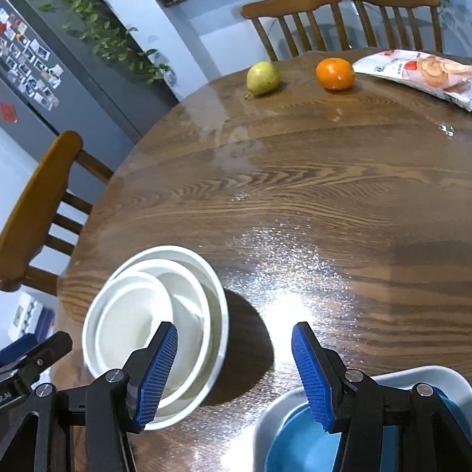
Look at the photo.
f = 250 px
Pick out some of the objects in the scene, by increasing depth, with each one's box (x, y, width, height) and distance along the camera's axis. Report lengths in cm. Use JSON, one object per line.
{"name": "white bowl", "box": [109, 246, 120, 184], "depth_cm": 13.6}
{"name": "white bowl", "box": [121, 259, 90, 148], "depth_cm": 15.9}
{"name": "white bowl", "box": [82, 272, 91, 106], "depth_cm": 18.5}
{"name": "orange fruit", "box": [316, 58, 39, 33], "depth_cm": 27.4}
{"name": "green pear", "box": [247, 61, 33, 35], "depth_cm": 33.9}
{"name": "white power strip", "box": [8, 292, 46, 50], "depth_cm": 111.4}

